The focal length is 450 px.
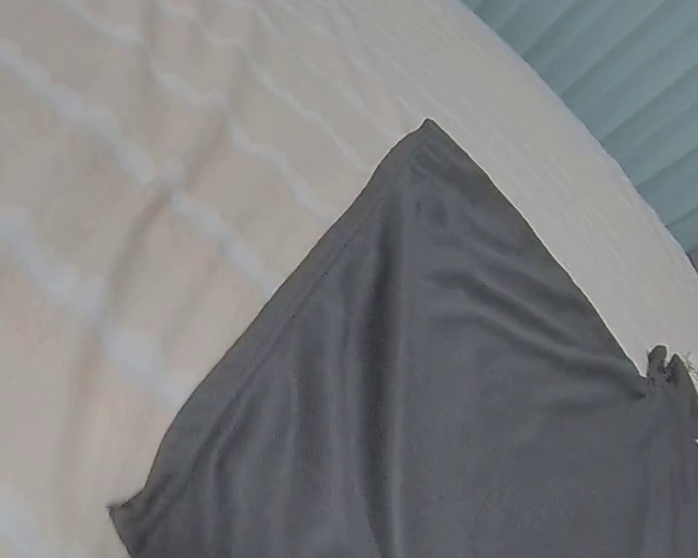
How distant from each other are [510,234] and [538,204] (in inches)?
6.42

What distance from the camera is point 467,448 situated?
23.3 centimetres

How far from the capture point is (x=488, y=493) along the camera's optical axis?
0.741 ft

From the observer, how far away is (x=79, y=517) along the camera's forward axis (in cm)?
11.5

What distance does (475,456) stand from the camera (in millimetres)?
234

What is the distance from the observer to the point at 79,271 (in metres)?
0.16

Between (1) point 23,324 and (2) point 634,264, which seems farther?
(2) point 634,264

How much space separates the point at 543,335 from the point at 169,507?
0.32m

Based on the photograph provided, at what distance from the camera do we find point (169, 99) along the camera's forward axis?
0.824 feet

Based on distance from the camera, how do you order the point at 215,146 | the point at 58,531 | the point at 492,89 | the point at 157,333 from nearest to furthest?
the point at 58,531 → the point at 157,333 → the point at 215,146 → the point at 492,89

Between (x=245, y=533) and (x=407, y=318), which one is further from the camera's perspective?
(x=407, y=318)

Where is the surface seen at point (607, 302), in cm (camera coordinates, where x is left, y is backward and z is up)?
(-31.5, -52.7, -1.7)

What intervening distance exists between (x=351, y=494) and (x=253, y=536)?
0.160 ft

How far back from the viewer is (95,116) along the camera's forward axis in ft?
0.69

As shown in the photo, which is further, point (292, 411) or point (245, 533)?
point (292, 411)

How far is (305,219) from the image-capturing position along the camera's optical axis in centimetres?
25.9

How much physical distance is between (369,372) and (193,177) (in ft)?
0.43

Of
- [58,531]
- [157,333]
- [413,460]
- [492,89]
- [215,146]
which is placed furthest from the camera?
[492,89]

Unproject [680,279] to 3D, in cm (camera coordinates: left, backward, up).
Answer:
(-84.1, -104.6, 3.4)

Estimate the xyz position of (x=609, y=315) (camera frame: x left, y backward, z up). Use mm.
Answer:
(-311, -511, -33)

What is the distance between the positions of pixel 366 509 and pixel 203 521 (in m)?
0.07

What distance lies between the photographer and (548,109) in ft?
3.19

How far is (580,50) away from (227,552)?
1735 millimetres
